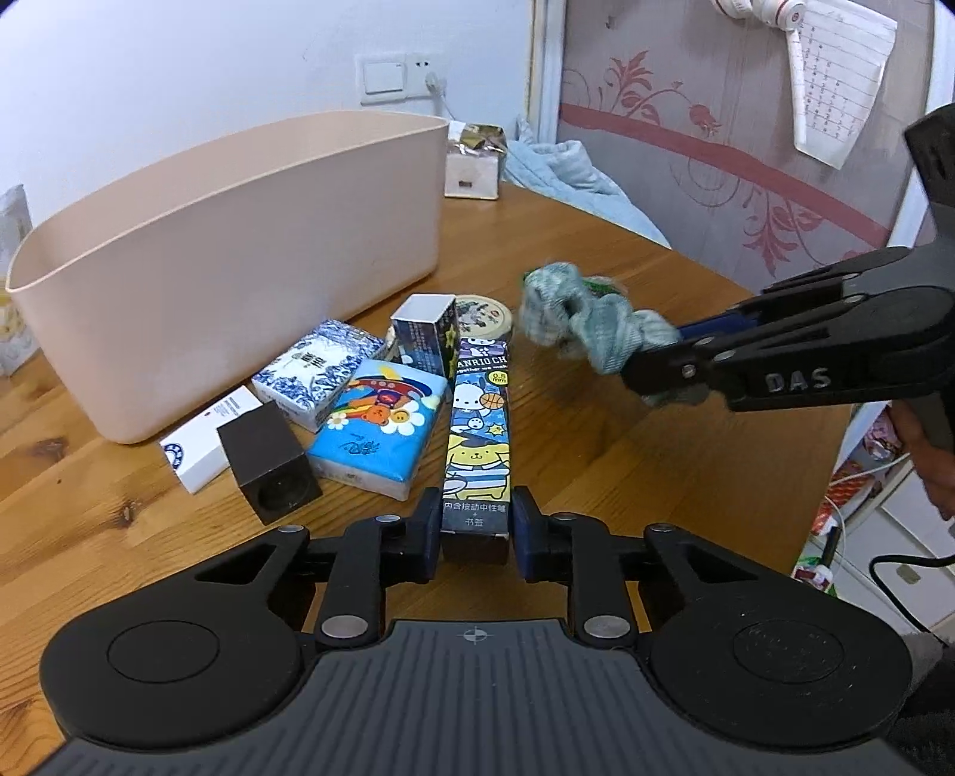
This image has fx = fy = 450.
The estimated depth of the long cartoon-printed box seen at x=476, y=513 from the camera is 132 mm.
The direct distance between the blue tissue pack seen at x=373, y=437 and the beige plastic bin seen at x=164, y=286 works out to 123 mm.
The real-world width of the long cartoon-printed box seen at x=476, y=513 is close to 21 mm.
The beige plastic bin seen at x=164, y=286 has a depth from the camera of 165 mm.
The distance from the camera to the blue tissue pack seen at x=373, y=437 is 189 mm.
